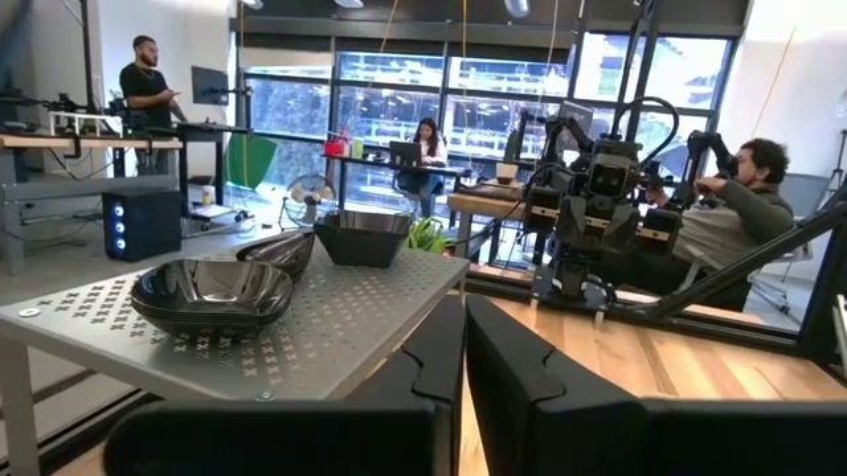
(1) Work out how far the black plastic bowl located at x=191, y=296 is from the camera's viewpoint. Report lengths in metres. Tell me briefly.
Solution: About 0.248m.
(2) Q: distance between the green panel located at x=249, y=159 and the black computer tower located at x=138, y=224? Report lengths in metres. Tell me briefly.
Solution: Roughly 1.817m in a straight line.
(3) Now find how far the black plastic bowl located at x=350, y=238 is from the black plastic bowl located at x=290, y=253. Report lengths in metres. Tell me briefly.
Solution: approx 0.062m
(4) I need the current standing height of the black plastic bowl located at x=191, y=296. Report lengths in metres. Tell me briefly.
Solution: Its top is 0.029m up.
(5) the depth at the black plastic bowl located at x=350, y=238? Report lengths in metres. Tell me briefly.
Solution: The black plastic bowl located at x=350, y=238 sits about 0.390m away.
